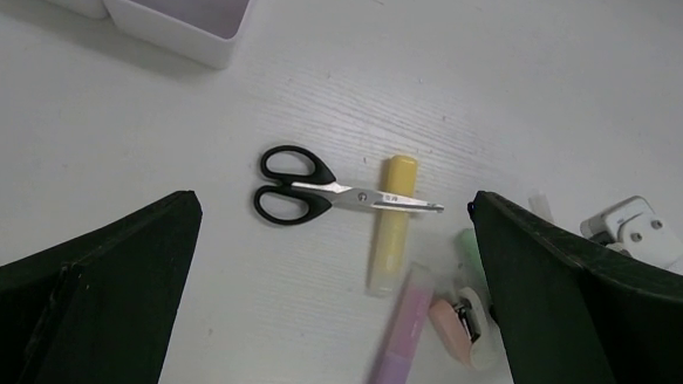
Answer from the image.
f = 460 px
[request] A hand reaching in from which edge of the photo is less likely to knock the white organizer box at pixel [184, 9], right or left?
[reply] right
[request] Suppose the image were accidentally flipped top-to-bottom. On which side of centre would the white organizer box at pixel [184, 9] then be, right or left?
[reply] left
